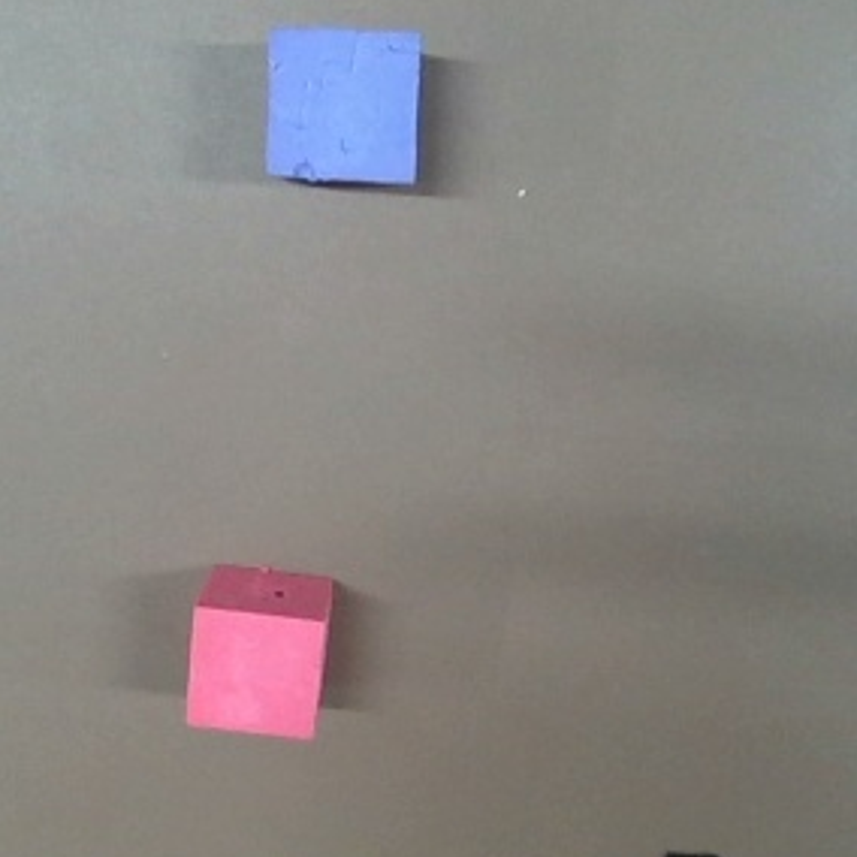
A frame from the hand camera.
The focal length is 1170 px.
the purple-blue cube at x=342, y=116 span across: 6 centimetres
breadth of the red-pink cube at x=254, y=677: 6 centimetres
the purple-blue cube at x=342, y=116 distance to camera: 48 centimetres
